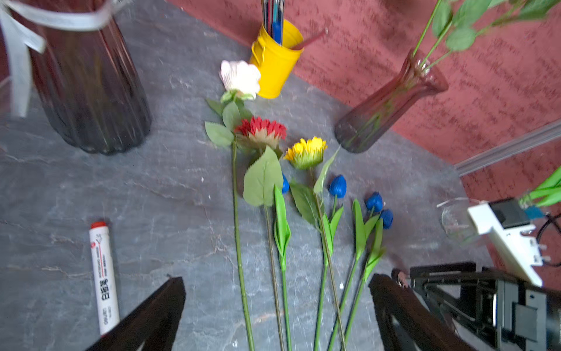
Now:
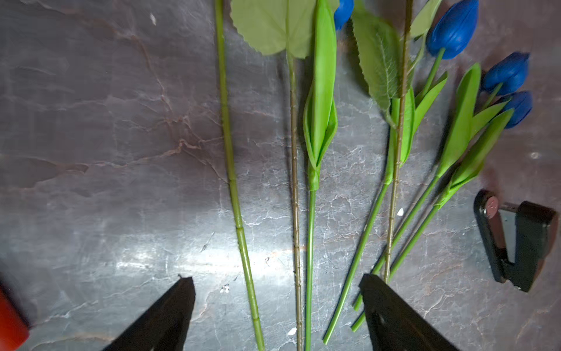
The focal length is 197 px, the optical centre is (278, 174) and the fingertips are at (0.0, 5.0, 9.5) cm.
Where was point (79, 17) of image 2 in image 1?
[183, 199]
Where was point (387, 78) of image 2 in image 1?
[311, 209]
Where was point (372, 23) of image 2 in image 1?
[300, 187]
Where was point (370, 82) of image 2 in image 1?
[302, 213]
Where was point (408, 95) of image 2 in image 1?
[324, 216]
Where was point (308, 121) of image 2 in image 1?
[276, 232]
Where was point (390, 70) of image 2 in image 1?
[312, 206]
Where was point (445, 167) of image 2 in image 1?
[358, 253]
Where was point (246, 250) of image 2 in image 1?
[248, 310]
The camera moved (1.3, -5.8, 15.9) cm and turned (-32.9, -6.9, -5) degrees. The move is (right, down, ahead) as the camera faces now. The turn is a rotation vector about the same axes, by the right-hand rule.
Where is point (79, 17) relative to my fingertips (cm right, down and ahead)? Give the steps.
Match in image 1: (183, 199)
Lens distortion: small
Corrected for the turn = (183, 199) rotated by (32.9, 6.9, 5) degrees = (206, 73)
Disparity in x = 206 - 79 = 127 px
Pixels from centre = 206 - 278 = -72 px
Depth = (focal length · move right - pixels from centre · move ahead) / disparity = (197 · 1.3 - (-72) · 15.9) / 127 = (256.1 - (-1144.8)) / 127 = 1400.9 / 127 = 11.0 cm
Right of the camera ≈ -11.2 cm
Down from the camera ≈ -8.2 cm
Offset = (right, down, depth) - fingertips = (-11.2, -8.2, 11.0) - (0.0, 5.0, 9.5) = (-11.2, -13.2, 1.5) cm
Would closing now pinch that exact spot? no
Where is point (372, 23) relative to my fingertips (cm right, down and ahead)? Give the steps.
Match in image 1: (300, 187)
Lens distortion: small, but non-square pixels can throw off triangulation
Depth ≈ 16.6 cm
Right of the camera ≈ 8.0 cm
Down from the camera ≈ -11.9 cm
Offset = (right, down, depth) - fingertips = (8.0, -11.9, 16.6) - (0.0, 5.0, 9.5) = (8.0, -16.9, 7.1) cm
Would closing now pinch that exact spot? no
